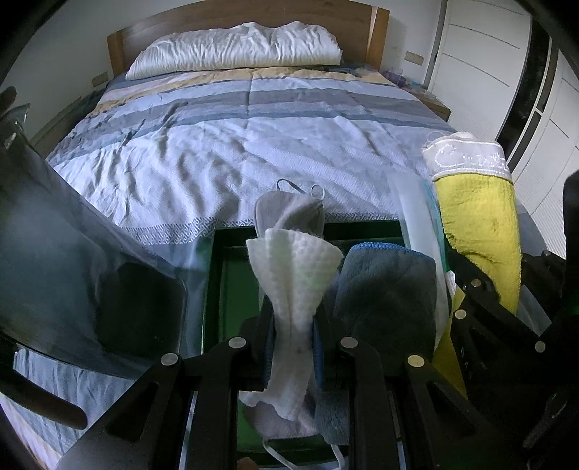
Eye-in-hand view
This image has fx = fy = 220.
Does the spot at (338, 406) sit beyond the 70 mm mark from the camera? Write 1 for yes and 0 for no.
1
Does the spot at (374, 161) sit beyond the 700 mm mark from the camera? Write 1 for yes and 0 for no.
0
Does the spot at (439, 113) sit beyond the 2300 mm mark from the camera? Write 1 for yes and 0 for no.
0
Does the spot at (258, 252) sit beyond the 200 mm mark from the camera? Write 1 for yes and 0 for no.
0
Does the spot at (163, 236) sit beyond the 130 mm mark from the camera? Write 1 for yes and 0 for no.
1
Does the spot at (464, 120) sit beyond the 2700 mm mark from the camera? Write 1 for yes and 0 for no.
0
